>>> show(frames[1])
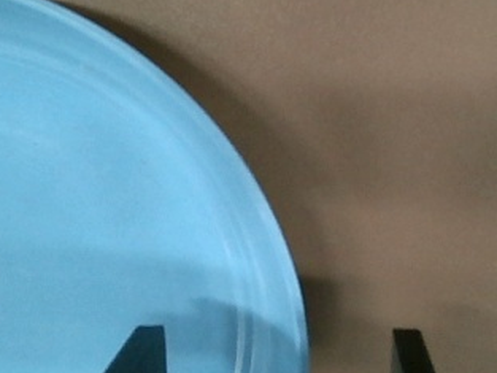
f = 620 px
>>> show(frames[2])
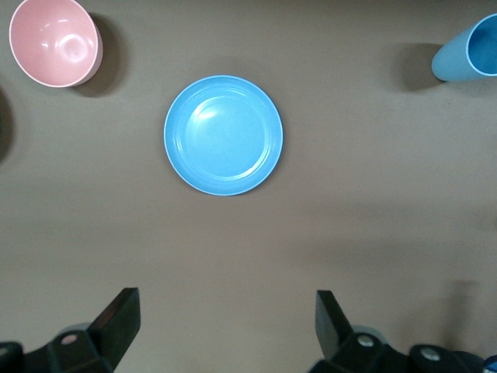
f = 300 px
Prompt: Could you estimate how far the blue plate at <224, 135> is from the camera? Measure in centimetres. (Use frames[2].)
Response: About 52.0 centimetres

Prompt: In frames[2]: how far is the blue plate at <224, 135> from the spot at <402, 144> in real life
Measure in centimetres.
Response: About 31.2 centimetres

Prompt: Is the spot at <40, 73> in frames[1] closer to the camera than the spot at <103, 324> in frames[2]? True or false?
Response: False

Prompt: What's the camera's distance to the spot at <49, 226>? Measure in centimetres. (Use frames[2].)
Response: About 56.0 centimetres

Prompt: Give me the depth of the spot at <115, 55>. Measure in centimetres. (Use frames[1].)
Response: About 15.6 centimetres

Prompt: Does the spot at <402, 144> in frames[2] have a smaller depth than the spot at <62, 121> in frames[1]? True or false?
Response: False

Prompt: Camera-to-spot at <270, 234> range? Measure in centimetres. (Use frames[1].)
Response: About 15.8 centimetres

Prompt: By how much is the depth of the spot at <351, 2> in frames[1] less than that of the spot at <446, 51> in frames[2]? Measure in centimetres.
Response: 29.3 centimetres

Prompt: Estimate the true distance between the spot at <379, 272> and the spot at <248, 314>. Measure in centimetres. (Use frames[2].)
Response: About 26.2 centimetres

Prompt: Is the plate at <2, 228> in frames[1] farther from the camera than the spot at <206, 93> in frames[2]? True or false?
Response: False

